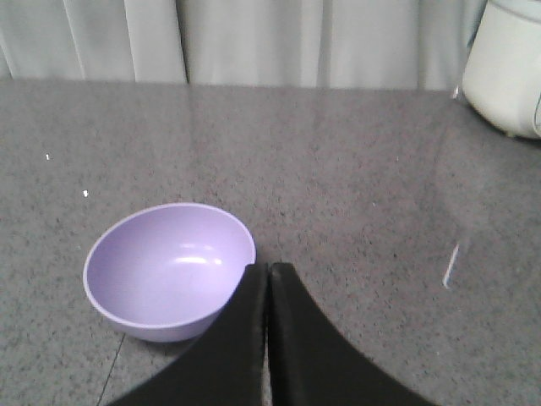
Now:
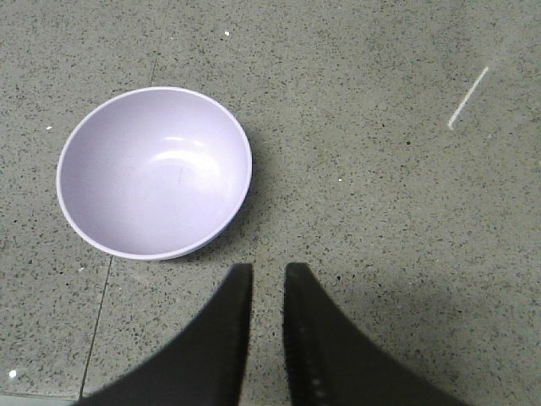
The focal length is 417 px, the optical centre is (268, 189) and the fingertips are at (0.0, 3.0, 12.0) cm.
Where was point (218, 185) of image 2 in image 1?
[225, 281]
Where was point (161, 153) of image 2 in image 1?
[178, 257]
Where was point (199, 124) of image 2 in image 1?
[213, 232]
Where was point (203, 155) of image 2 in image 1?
[214, 257]
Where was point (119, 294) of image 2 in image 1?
[121, 386]
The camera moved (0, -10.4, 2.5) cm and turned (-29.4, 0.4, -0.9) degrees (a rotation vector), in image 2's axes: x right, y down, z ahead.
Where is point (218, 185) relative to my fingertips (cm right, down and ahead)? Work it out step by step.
In image 1: (225, 281)
Lens distortion: small
Without the rotation = (225, 281) rotated by (29.4, -0.4, 0.9) degrees = (221, 61)
Parallax in y = 61 - 185 = -124 px
Pixels from centre = 61 - 189 = -128 px
Depth = (focal length * move down - pixels from centre * move ahead) / parallax = (417 * (-10.4) - (-128) * 2.5) / (-124) = (-4336.8 - (-320)) / (-124) = -4016.8 / (-124) = 32.4 cm
Right of the camera = (x - centre x) * depth / focal length = (218 - 268) * 32.4 / 417 = -3.9 cm
Down from the camera = (y - centre y) * depth / focal length = (185 - 189) * 32.4 / 417 = -0.3 cm
From the fingertips = (right, down, depth) - fingertips = (-3.9, -0.3, 32.4) - (0.0, 3.0, 12.0) = (-3.9, -3.3, 20.4) cm
Between the fingers? no
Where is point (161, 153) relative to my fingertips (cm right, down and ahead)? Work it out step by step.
In image 1: (178, 257)
Lens distortion: small
Without the rotation = (178, 257) rotated by (29.4, -0.4, 0.9) degrees = (171, 34)
Parallax in y = 34 - 153 = -119 px
Pixels from centre = 34 - 189 = -155 px
Depth = (focal length * move down - pixels from centre * move ahead) / parallax = (417 * (-10.4) - (-155) * 2.5) / (-119) = (-4336.8 - (-387.5)) / (-119) = -3949.3 / (-119) = 33.2 cm
Right of the camera = (x - centre x) * depth / focal length = (161 - 268) * 33.2 / 417 = -8.5 cm
Down from the camera = (y - centre y) * depth / focal length = (153 - 189) * 33.2 / 417 = -2.9 cm
From the fingertips = (right, down, depth) - fingertips = (-8.5, -2.9, 33.2) - (0.0, 3.0, 12.0) = (-8.5, -5.9, 21.2) cm
Between the fingers? no
